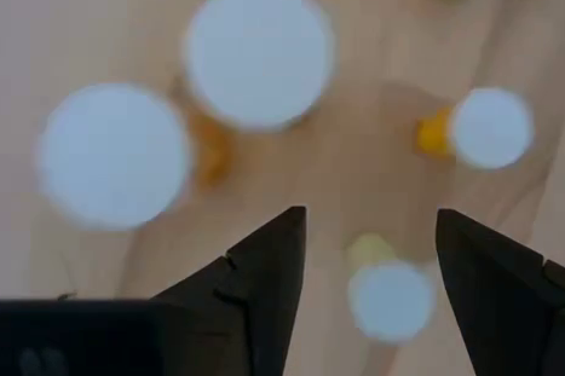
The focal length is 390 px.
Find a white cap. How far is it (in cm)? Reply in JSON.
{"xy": [260, 39], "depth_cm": 11.7}
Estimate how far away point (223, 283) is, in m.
0.06
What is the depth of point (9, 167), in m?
0.18
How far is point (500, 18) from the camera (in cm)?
18.7
